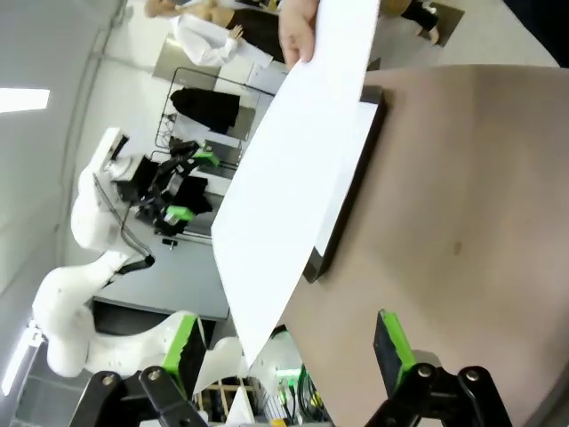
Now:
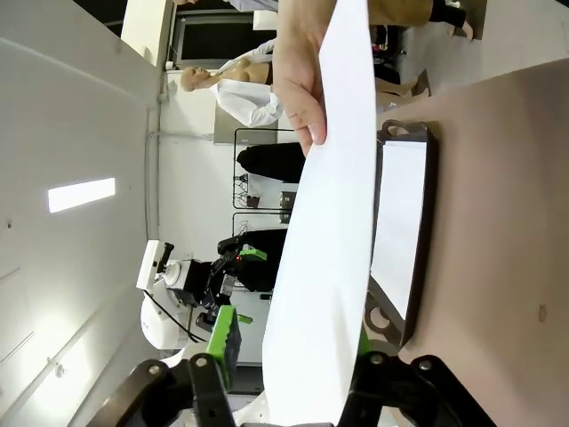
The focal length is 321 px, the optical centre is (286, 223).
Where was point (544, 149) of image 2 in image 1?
[481, 124]
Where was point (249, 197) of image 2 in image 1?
[173, 138]
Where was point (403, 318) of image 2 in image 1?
[321, 255]
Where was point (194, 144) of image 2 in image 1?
[132, 74]
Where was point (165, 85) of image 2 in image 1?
[123, 8]
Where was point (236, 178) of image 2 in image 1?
[164, 115]
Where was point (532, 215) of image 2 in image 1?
[459, 172]
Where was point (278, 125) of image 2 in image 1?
[220, 73]
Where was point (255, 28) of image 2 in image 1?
out of view
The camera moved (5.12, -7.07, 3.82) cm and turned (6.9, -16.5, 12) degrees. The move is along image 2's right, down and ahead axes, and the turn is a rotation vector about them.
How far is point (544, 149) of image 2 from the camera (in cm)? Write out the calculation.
Same point in image 1: (481, 124)
Lens distortion: too large to triangulate
Estimated depth ≈ 23.2 cm
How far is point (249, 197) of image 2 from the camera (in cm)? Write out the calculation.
Same point in image 1: (173, 138)
Lens distortion: too large to triangulate
Estimated depth ≈ 430.0 cm
